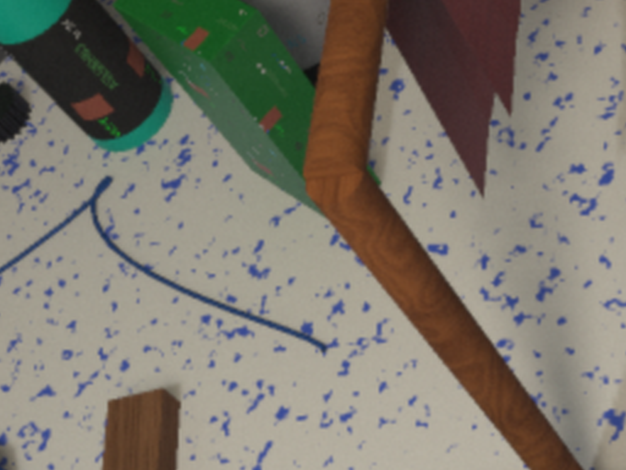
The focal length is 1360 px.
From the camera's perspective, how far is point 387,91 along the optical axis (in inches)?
34.52

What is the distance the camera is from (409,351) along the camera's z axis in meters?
0.77

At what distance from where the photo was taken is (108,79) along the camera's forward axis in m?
0.90

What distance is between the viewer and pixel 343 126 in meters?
0.43
